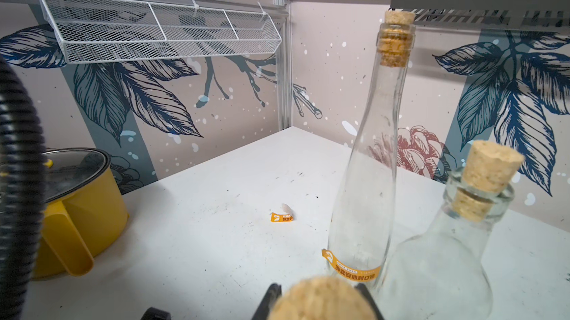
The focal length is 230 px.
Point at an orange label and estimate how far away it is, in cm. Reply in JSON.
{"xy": [358, 275], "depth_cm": 26.2}
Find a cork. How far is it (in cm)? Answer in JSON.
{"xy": [493, 163], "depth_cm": 10.6}
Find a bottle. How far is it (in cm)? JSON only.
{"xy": [432, 291], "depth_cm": 13.8}
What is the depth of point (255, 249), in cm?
39.3
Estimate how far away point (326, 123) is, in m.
0.794
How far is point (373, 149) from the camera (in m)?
0.213
